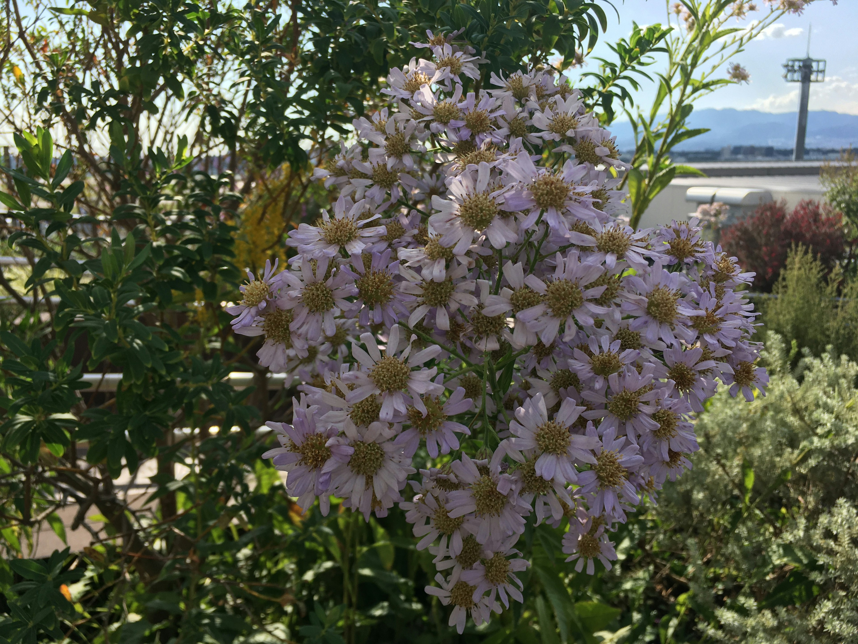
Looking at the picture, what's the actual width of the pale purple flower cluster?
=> 22.9 centimeters.
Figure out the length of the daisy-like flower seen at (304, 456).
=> 4.7 centimeters.
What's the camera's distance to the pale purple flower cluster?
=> 32.1 centimeters.
